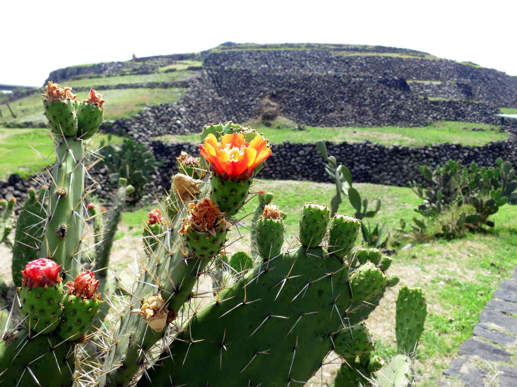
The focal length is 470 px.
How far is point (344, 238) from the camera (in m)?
0.530
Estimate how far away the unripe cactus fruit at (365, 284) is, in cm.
51.1
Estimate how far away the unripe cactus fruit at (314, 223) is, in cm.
51.8
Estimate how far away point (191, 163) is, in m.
0.531
